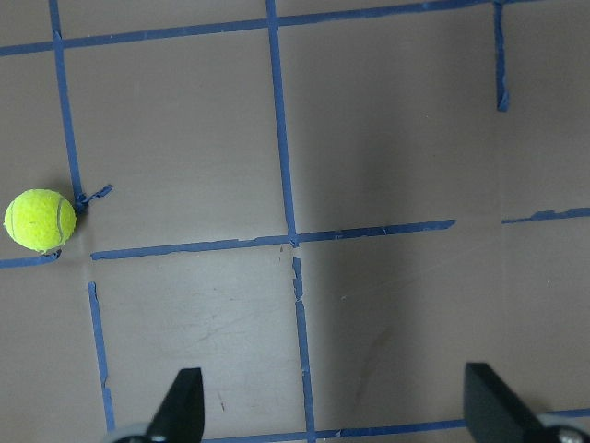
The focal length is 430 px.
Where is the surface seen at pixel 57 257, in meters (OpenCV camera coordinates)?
(-0.281, 0.043, 0.496)

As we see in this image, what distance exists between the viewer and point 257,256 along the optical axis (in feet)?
1.616

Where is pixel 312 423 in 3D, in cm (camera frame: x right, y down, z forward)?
(1.7, 24.3, 51.2)

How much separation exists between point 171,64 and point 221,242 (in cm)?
20.6

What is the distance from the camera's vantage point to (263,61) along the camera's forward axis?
0.470 m

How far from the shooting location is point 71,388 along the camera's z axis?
1.682 ft

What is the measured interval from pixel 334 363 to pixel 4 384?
15.77 inches

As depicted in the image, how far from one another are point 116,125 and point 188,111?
0.083 meters

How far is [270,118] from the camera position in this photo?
477 mm

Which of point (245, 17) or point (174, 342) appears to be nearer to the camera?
point (245, 17)

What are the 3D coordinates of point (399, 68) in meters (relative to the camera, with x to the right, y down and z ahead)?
(0.111, -0.167, 0.469)

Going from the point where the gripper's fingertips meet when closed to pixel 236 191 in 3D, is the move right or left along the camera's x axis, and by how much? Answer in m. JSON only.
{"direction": "left", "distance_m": 0.083}

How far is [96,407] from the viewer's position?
1.689 ft

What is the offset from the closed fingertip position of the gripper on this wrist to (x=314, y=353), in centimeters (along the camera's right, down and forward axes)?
(0.7, 9.8, 34.3)

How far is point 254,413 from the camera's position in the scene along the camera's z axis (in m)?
0.512

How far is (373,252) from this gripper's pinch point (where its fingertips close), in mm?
338

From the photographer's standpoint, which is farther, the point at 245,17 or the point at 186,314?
the point at 186,314

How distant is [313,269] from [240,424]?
21.0 cm

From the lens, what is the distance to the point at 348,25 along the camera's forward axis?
1.525 feet

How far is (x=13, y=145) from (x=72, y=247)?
133 millimetres

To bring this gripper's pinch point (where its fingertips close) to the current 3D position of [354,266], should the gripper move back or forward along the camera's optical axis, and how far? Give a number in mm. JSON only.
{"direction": "forward", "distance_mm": 332}

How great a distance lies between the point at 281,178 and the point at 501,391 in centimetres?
38.1

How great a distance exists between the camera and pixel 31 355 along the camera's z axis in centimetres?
50.9

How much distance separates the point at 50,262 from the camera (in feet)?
1.631

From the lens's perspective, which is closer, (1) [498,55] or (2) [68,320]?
(1) [498,55]
